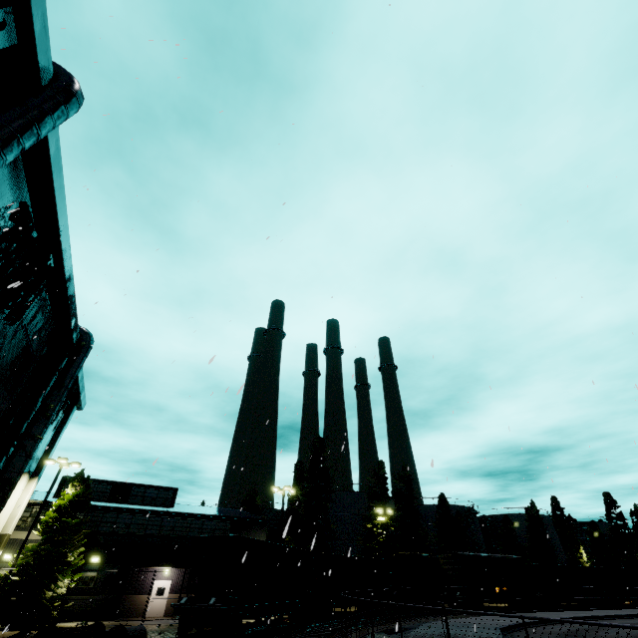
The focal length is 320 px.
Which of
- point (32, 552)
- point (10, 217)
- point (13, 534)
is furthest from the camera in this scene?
point (13, 534)

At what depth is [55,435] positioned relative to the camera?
27.7m

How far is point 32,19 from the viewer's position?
9281 millimetres

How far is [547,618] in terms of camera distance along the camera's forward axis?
14.7 feet

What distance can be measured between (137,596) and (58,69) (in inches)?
1503

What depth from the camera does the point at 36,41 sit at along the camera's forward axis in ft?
31.7

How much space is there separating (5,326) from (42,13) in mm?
12760

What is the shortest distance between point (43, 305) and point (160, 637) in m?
20.2

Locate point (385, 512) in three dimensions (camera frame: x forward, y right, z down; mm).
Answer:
(41906, 8709, 25471)

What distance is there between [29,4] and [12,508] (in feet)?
103

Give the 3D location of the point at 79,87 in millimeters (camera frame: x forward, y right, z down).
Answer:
(11227, -8437, -8157)

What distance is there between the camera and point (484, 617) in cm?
2905

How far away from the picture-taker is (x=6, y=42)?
930 cm

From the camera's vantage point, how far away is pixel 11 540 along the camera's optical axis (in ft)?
83.6

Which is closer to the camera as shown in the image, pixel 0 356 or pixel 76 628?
pixel 76 628

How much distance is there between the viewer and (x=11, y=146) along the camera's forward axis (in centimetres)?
866

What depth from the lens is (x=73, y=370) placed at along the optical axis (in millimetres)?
21109

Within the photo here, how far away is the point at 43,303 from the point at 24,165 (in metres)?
8.45

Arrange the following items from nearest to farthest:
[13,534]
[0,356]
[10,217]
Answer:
[10,217] < [0,356] < [13,534]

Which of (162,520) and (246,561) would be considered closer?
(246,561)

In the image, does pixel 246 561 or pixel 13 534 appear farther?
pixel 13 534

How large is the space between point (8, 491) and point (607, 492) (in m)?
105

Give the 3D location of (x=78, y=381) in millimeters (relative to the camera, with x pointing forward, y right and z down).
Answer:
(26125, -19716, 5103)
